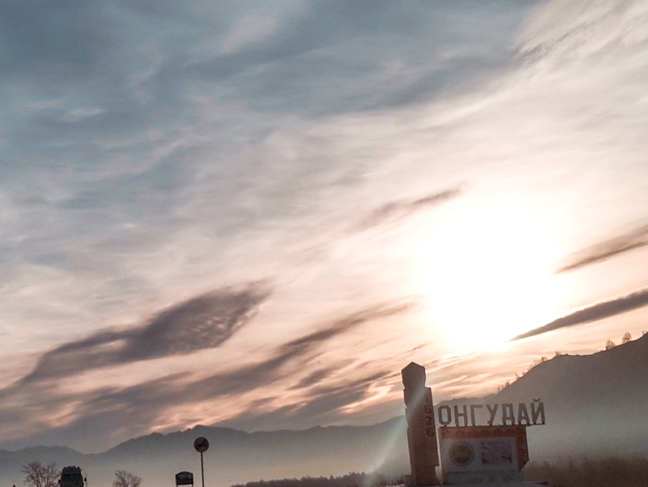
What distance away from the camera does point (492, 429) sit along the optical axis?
52361mm

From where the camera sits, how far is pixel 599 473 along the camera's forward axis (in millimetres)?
57008

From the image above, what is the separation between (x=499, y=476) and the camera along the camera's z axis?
166 feet

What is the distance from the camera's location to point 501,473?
50.8 metres
